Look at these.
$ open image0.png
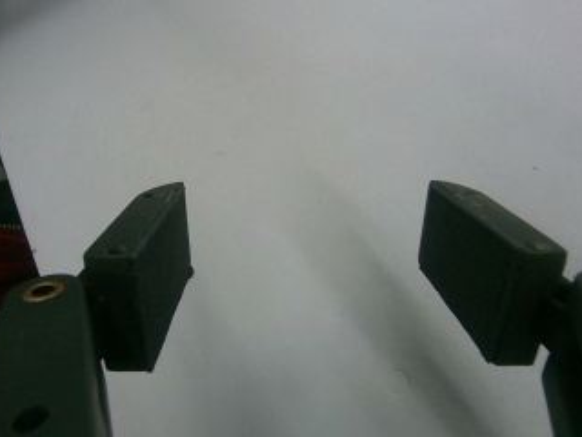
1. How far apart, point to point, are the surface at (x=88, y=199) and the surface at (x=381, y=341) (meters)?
0.16
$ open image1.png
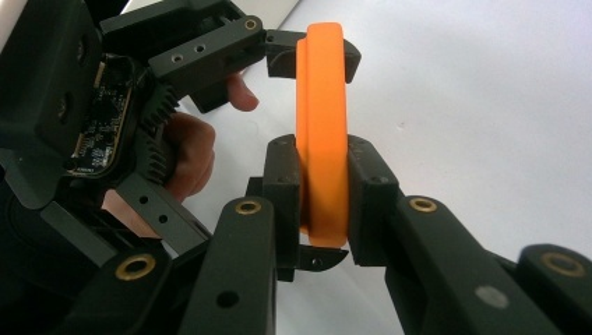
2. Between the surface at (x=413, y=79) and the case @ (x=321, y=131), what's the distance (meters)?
0.18
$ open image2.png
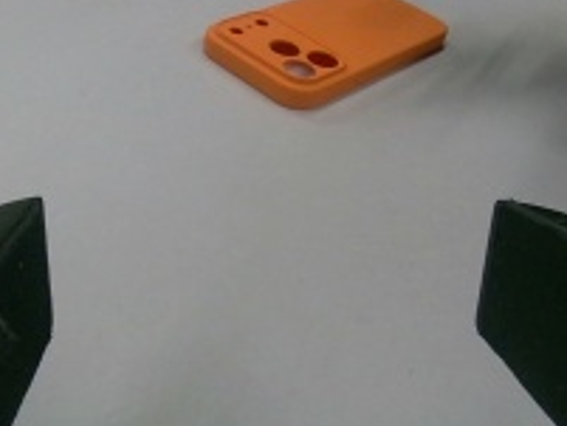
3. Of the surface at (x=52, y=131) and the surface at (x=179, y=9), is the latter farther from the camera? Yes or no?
Yes
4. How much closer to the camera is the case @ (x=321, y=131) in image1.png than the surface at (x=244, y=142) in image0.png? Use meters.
0.09
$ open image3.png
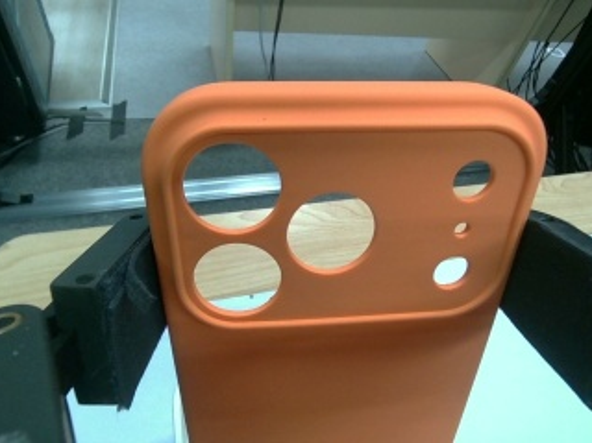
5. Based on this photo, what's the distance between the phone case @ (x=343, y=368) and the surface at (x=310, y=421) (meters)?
0.02
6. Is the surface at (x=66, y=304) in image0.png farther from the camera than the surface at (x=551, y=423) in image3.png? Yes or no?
No
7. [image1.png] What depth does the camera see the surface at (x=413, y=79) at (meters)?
0.24
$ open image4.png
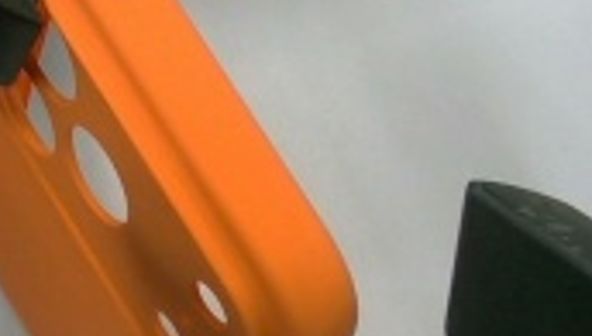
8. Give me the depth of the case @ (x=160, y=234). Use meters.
0.10
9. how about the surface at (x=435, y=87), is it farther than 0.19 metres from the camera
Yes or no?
Yes
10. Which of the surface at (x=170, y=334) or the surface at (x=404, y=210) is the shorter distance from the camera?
surface at (x=170, y=334)
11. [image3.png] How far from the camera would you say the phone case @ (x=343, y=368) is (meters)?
0.09
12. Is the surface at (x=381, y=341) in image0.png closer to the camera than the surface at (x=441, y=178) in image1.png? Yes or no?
Yes
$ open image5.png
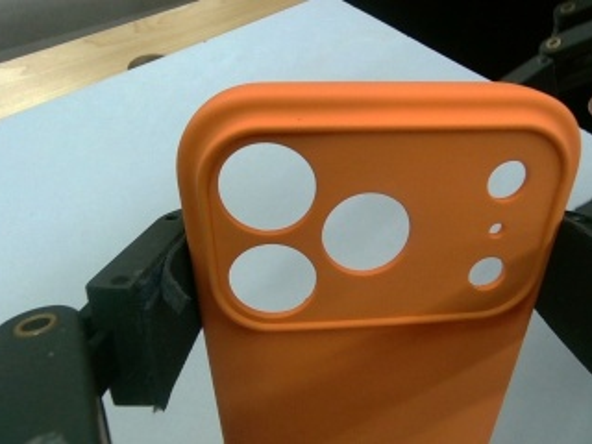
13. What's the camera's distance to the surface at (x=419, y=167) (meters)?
0.06
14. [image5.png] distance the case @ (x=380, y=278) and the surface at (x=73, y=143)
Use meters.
0.31
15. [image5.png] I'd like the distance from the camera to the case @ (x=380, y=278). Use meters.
0.07
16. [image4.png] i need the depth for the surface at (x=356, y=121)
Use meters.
0.28
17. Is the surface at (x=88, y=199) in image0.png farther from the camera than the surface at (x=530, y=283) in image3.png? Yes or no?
Yes
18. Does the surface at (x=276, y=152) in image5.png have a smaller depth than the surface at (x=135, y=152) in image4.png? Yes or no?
No
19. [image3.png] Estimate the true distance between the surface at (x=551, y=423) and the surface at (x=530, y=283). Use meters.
0.28
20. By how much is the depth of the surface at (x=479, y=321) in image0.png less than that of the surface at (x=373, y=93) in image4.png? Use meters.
0.21
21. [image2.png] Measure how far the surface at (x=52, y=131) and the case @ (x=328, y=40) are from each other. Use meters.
0.16
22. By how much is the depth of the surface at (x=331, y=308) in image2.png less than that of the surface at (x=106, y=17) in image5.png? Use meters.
1.45
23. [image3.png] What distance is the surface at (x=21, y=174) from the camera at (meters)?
1.23
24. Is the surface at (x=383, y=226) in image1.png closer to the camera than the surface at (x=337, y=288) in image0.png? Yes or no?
Yes
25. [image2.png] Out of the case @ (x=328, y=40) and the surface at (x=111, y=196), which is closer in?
surface at (x=111, y=196)
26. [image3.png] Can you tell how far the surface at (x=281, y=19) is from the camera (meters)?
1.32
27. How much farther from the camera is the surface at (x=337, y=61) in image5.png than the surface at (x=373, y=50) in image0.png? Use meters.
0.22
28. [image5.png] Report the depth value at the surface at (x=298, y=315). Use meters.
0.07
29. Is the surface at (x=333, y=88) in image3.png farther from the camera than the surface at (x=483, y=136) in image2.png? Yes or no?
No
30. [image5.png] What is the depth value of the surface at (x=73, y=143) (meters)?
0.31
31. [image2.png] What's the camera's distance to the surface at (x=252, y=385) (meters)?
0.19
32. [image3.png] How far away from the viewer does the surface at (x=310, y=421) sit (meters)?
0.10
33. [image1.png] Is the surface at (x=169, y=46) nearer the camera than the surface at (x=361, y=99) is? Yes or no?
Yes
